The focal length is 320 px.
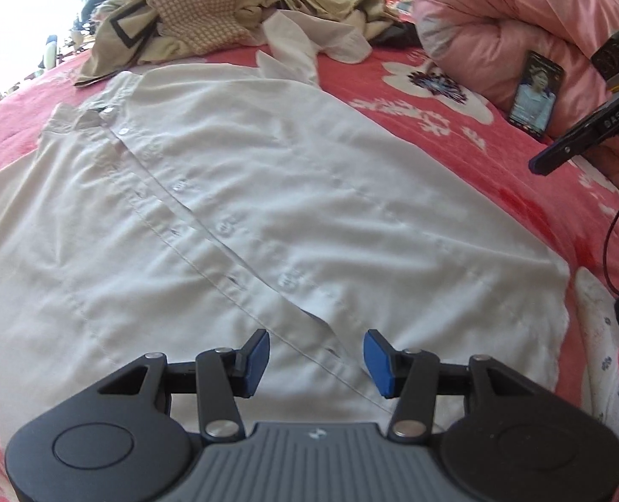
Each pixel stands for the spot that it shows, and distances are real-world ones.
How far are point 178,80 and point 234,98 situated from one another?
112 mm

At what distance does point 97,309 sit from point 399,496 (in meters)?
0.216

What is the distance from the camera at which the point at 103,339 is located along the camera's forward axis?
0.170m

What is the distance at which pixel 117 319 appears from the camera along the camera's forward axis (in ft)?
0.590

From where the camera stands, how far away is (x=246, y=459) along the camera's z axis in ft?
0.161

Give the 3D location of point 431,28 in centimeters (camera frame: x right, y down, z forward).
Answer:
(21.4, -39.9, 43.1)

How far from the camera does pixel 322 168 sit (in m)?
0.273

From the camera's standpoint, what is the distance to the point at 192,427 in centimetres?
14.2

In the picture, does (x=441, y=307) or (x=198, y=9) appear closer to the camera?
(x=441, y=307)

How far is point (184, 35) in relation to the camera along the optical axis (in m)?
0.456

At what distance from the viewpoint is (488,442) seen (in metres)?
0.049

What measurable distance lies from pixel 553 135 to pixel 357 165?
17.27 inches

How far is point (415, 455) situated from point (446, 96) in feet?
1.759

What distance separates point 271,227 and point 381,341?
0.139 meters

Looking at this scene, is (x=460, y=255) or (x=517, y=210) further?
(x=517, y=210)

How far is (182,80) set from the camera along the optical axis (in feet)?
1.166

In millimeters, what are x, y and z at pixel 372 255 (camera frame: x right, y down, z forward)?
(44, 3, 223)

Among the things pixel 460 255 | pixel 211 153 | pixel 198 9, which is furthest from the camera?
pixel 198 9

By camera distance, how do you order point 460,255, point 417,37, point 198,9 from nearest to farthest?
point 460,255 < point 198,9 < point 417,37

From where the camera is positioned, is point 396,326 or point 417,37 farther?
point 417,37

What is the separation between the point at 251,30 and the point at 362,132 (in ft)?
1.407

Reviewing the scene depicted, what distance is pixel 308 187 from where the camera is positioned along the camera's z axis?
259mm

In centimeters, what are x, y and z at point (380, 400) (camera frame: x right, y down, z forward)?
(4.1, 8.7, 16.7)
